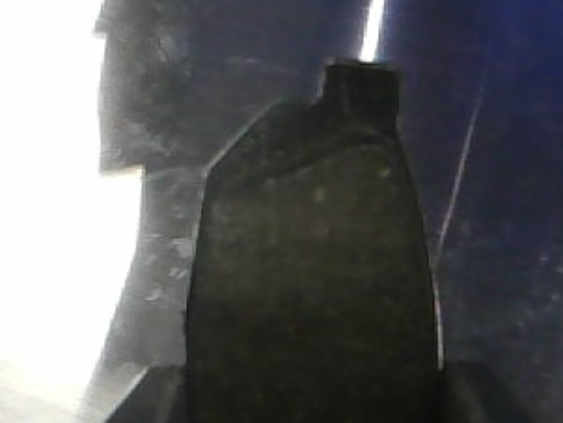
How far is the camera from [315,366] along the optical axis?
0.381 ft

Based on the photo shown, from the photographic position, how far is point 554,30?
0.439 m

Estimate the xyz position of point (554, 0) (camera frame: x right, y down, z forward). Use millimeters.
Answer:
(134, -104, 450)

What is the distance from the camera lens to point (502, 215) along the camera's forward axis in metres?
0.390

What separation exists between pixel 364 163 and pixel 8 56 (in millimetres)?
409

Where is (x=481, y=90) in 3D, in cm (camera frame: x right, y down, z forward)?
(9.3, -5.7, 42.7)

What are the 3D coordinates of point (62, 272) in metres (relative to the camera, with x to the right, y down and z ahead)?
(-0.096, 0.027, 0.408)

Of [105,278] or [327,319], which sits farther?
[105,278]

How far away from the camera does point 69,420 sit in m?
0.369

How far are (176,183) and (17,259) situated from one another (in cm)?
7.7

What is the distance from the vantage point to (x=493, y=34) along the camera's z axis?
1.457ft

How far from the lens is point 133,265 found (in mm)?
404

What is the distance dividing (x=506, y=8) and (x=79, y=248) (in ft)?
0.773

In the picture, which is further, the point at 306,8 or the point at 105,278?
the point at 306,8

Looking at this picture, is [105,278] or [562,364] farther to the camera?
[105,278]

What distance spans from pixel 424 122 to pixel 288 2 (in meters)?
0.107

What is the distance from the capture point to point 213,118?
44.3 cm

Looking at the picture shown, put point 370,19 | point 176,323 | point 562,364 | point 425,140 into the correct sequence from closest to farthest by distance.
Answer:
point 562,364
point 176,323
point 425,140
point 370,19

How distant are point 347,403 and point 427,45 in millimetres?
353

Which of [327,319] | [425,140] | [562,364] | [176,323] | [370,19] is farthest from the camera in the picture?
[370,19]

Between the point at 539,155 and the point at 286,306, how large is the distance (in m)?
0.310

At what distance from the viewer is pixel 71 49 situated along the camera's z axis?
485 millimetres

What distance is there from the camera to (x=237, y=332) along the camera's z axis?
0.116 m
